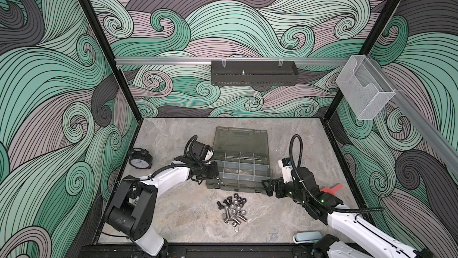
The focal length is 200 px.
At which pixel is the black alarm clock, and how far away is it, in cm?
(140, 158), 94.6 cm
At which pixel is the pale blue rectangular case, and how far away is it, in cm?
(302, 237), 76.3 cm
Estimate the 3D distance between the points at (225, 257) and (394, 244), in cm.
54.5
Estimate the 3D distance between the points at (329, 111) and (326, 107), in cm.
3.0
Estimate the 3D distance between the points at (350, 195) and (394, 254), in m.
0.540
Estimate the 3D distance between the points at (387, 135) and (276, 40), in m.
0.628
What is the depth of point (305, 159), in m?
1.049
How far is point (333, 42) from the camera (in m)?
0.918
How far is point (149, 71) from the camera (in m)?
1.032
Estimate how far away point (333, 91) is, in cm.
112.7
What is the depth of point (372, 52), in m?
0.901
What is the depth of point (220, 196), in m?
0.918
